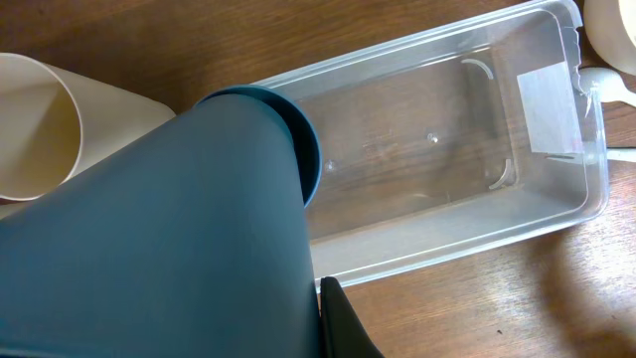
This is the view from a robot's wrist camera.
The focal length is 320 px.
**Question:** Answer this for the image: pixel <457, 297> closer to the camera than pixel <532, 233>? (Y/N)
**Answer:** N.

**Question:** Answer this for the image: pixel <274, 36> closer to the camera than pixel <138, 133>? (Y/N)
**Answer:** N.

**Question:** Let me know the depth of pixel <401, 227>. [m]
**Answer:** ~0.371 m.

